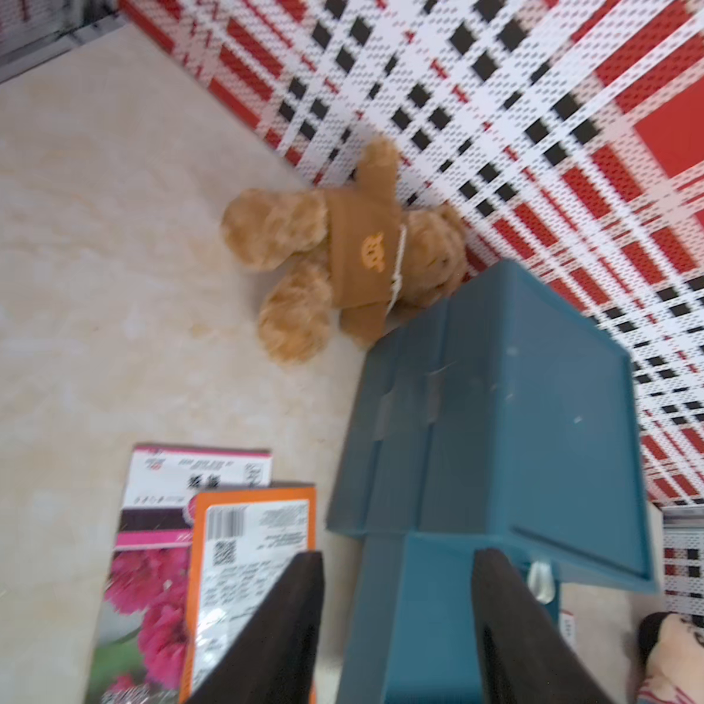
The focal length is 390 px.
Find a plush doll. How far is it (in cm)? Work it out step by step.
Position in the image: (372, 255)
Edges: (324, 188), (382, 334)
Size in the image = √((382 − 324)² + (334 − 188)²) = 157 px
Real size ≈ 16.1 cm
Depth = focal length × real size ÷ size in the image = 390 × 16.1 ÷ 157 = 40.0 cm
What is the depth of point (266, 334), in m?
0.358
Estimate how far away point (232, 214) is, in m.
0.338
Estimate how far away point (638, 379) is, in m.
0.620
